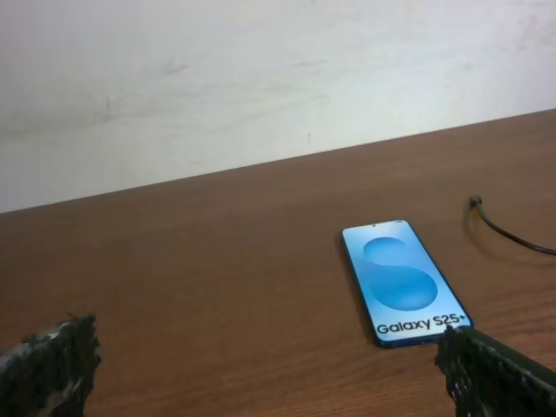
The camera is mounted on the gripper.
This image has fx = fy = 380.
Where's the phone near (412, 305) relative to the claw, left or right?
Right.
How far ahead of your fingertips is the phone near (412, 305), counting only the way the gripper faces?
6.8 in.
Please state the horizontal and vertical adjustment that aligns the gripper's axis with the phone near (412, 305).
Right: 4.5 in and down: 5.3 in.
